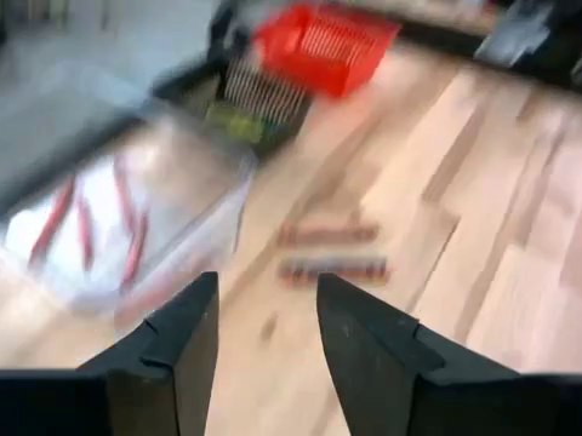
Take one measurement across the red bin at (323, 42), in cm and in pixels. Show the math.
Actual size ≈ 16.2 cm
Edges: (258, 29), (378, 64)
Apparent size = √((378 − 258)² + (64 − 29)²) = 125 px
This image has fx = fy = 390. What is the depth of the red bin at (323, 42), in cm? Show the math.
Depth = focal length × actual size / apparent size = 390 × 16.2 / 125 = 50.5 cm
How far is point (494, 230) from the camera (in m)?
0.364
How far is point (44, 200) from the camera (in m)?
0.403
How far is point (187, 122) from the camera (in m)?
0.441
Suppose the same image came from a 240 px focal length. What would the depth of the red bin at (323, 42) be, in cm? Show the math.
Depth = focal length × actual size / apparent size = 240 × 16.2 / 125 = 31.1 cm
